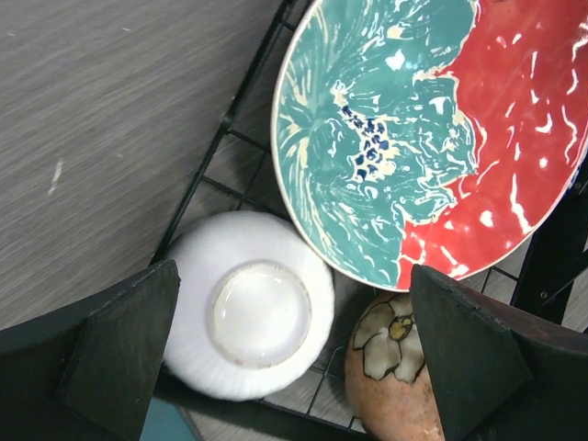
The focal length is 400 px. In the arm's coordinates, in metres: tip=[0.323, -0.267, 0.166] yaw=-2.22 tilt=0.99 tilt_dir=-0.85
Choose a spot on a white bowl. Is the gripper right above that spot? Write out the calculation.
White bowl: at (254, 310)
Spot straight below the gripper: (259, 266)
Offset right in the image ≈ -0.002 m
Offset up in the image ≈ -0.022 m
Image right, in the arm's axes = (cos(yaw), sin(yaw)) = (cos(-2.22), sin(-2.22)) = (-0.605, -0.797)
Image up, in the arm's axes = (-sin(yaw), cos(yaw)) = (0.797, -0.605)
Move = offset right × image right + offset up × image up = -0.002 × (-0.605, -0.797) + (-0.022) × (0.797, -0.605) = (-0.016, 0.015) m
Target = tip + move = (0.323, -0.267) + (-0.016, 0.015) = (0.307, -0.252) m
Length of the move = √((-0.016)² + 0.015²) = 0.022 m
Lined up (within 0.02 m)? 0.022 ≥ 0.02, so no
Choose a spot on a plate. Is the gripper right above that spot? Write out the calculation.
Plate: at (435, 98)
Spot straight below the gripper: (259, 266)
Offset right in the image ≈ 0.111 m
Offset up in the image ≈ 0.105 m
Image right, in the arm's axes = (cos(yaw), sin(yaw)) = (cos(-2.22), sin(-2.22)) = (-0.605, -0.797)
Image up, in the arm's axes = (-sin(yaw), cos(yaw)) = (0.797, -0.605)
Move = offset right × image right + offset up × image up = 0.111 × (-0.605, -0.797) + 0.105 × (0.797, -0.605) = (0.017, -0.152) m
Target = tip + move = (0.323, -0.267) + (0.017, -0.152) = (0.340, -0.419) m
Length of the move = √(0.017² + (-0.152)²) = 0.153 m
Lined up (within 0.02 m)? 0.153 ≥ 0.02, so no
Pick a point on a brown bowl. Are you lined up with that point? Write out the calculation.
Brown bowl: at (390, 394)
Spot straight below the gripper: (259, 266)
Offset right in the image ≈ 0.088 m
Offset up in the image ≈ -0.080 m
Image right, in the arm's axes = (cos(yaw), sin(yaw)) = (cos(-2.22), sin(-2.22)) = (-0.605, -0.797)
Image up, in the arm's axes = (-sin(yaw), cos(yaw)) = (0.797, -0.605)
Move = offset right × image right + offset up × image up = 0.088 × (-0.605, -0.797) + (-0.080) × (0.797, -0.605) = (-0.117, -0.022) m
Target = tip + move = (0.323, -0.267) + (-0.117, -0.022) = (0.206, -0.289) m
Length of the move = √((-0.117)² + (-0.022)²) = 0.119 m
Lined up (within 0.02 m)? 0.119 ≥ 0.02, so no
